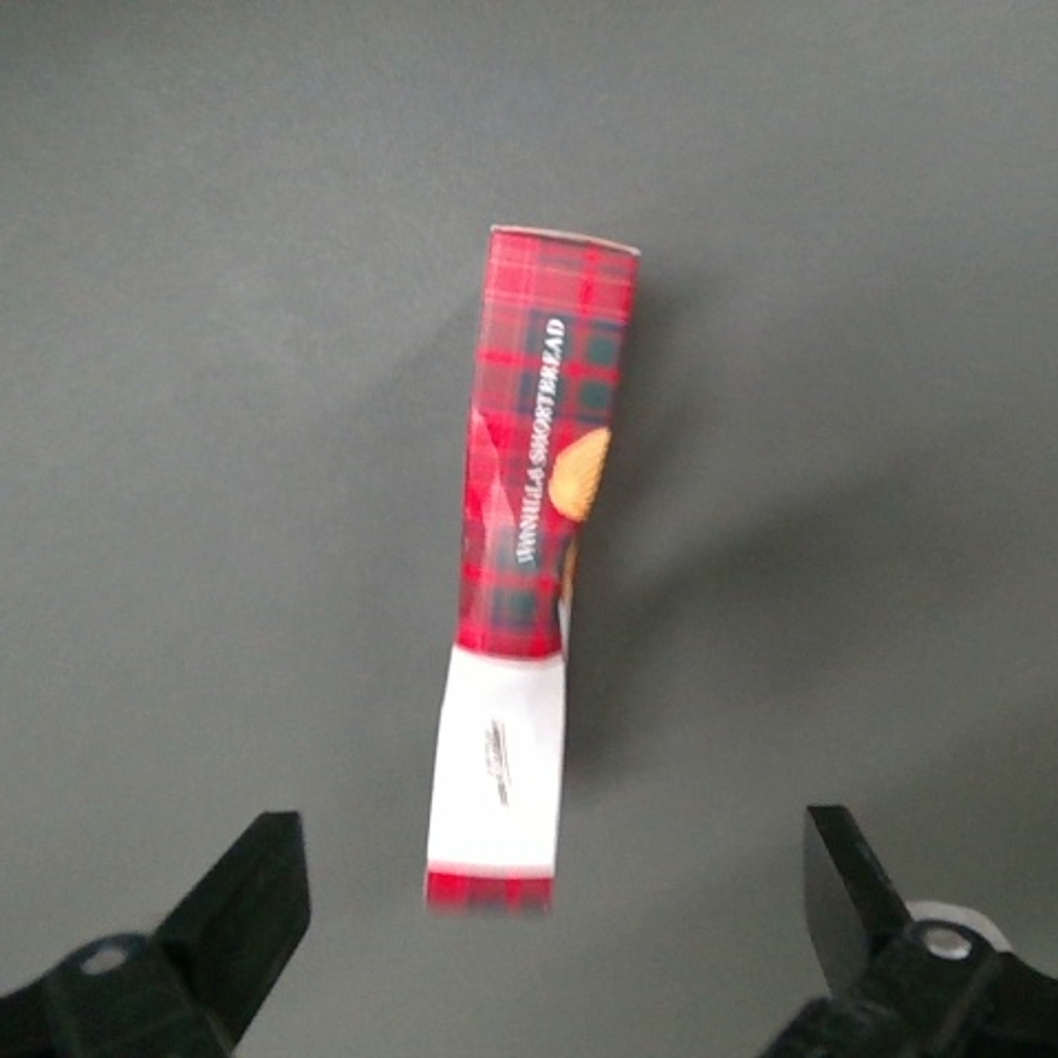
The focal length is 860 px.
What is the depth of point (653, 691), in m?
0.366
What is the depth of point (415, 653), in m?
0.351
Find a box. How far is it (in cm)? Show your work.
Pixel: (532, 532)
Edge pixels: (482, 904), (565, 235)
Size in the image = √((565 − 482)² + (904 − 235)²) = 674 px
True size ≈ 20.9 cm
Distance = focal length × true size / size in the image = 860 × 20.9 / 674 = 26.7 cm
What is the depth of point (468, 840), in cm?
27.2
